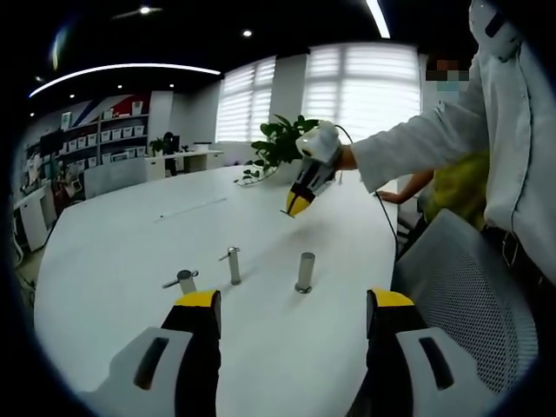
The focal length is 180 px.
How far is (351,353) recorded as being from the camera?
0.528ft

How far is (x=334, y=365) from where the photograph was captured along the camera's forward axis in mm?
147

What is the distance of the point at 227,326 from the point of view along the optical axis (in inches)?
7.39

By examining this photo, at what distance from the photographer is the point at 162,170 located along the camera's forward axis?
2221mm

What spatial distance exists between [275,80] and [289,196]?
3.177 m

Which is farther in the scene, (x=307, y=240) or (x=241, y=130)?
(x=241, y=130)

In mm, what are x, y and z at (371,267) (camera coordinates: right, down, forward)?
(159, 110, 327)

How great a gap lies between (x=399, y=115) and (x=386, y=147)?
85.09 inches

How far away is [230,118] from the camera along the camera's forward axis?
137.82 inches

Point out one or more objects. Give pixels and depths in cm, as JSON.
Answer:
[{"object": "potted plant", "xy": [276, 143], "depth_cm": 86.5}]

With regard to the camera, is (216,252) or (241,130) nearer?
(216,252)

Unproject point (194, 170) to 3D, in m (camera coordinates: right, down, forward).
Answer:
(-1.943, -0.819, 3.243)

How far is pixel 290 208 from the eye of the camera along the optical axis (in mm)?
379

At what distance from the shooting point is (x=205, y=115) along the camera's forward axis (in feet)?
12.812

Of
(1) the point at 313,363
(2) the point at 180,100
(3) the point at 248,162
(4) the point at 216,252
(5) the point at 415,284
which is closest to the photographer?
(1) the point at 313,363

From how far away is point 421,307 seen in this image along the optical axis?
0.628ft

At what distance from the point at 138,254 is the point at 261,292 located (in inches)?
10.72

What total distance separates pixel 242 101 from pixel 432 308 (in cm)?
406.0
